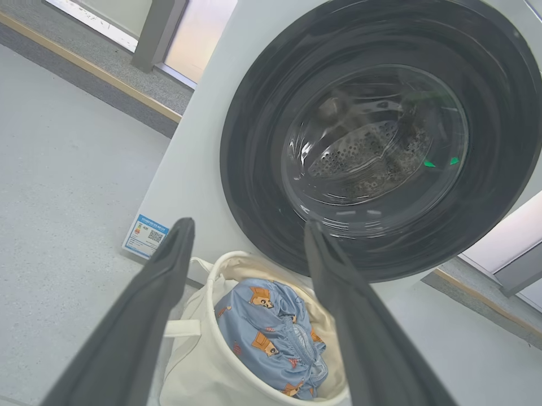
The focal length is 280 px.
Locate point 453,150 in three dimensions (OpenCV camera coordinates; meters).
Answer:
(0.306, -0.088, 0.478)

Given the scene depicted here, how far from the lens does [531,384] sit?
1.443 metres

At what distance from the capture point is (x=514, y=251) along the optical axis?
1816mm

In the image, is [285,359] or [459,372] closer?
[285,359]

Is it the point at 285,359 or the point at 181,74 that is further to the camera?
the point at 181,74

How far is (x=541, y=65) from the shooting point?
1.302 ft

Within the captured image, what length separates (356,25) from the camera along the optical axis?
353 millimetres

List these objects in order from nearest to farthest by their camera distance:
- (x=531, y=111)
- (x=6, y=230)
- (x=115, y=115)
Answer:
(x=531, y=111)
(x=6, y=230)
(x=115, y=115)

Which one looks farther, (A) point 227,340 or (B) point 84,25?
(B) point 84,25

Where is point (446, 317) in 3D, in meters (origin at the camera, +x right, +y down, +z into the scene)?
(0.876, 0.575, 1.431)

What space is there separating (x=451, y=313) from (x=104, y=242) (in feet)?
5.427

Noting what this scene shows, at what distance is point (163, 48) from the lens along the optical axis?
1111mm

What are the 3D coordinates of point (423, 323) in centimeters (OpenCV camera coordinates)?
(66.3, 52.6, 124.9)

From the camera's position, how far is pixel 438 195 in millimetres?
513

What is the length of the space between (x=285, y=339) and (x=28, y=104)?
1.024 metres

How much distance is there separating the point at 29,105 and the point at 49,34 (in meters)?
0.405

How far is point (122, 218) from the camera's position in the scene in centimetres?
71.5

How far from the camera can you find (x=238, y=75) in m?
0.416

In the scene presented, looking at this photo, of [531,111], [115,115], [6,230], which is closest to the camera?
[531,111]

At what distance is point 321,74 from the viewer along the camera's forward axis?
0.408 m

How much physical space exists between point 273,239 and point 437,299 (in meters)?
1.394

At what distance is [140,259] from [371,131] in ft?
1.911

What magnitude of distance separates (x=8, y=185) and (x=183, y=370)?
573mm
